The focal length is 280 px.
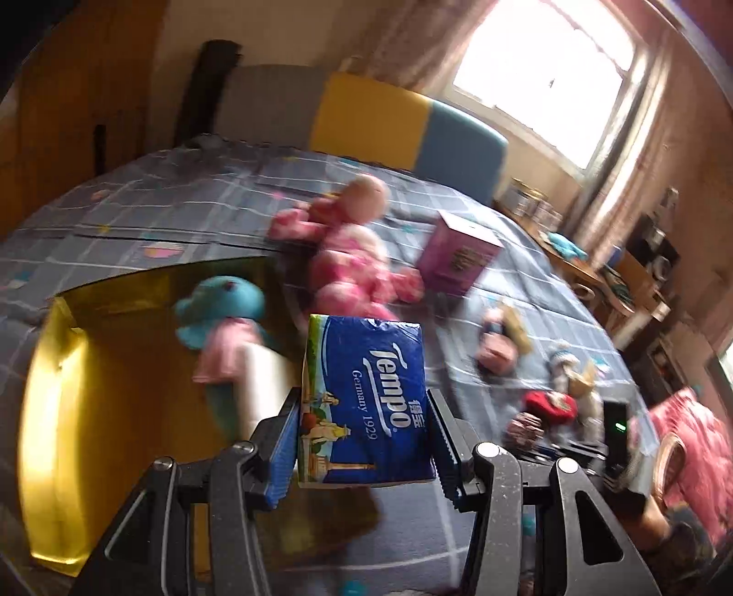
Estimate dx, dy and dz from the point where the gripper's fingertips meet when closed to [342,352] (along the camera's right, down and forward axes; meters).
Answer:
(-0.008, -0.021, -0.016)

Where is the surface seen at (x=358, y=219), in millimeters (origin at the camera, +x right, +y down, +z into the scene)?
(-7, -141, 381)

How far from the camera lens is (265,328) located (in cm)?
26.5

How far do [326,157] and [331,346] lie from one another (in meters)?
0.767

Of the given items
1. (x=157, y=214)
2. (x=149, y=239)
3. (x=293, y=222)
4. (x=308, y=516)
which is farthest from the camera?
(x=157, y=214)

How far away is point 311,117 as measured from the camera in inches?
29.90

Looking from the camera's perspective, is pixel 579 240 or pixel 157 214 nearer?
pixel 157 214

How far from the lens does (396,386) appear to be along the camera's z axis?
4.33 inches

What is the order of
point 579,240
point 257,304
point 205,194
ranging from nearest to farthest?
point 257,304 < point 205,194 < point 579,240

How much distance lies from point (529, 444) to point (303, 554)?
10.21 inches

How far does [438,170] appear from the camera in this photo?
2.986ft

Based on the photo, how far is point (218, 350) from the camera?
20.8cm

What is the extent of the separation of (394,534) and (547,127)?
6.053 ft

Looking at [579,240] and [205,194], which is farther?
[579,240]

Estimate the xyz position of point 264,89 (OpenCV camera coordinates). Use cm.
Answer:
(-34.0, -79.2, 68.0)

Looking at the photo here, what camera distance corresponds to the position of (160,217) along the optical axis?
384 millimetres

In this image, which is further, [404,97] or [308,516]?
[404,97]

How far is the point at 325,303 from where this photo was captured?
0.790ft

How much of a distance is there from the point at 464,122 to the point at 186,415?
1.165 metres

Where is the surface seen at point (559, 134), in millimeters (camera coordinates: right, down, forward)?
(1152, -1088, 1073)

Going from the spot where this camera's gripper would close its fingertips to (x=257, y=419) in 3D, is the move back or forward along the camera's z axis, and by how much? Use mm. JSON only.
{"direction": "forward", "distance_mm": 38}

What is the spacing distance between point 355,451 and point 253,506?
44 mm

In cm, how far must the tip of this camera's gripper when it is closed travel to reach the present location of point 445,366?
21.6

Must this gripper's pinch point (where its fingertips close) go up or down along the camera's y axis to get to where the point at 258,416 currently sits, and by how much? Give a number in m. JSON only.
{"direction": "down", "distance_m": 0.029}

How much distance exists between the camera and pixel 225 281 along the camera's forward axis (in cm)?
21.7

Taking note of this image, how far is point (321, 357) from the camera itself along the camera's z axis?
0.113 metres

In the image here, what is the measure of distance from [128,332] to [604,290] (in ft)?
7.035
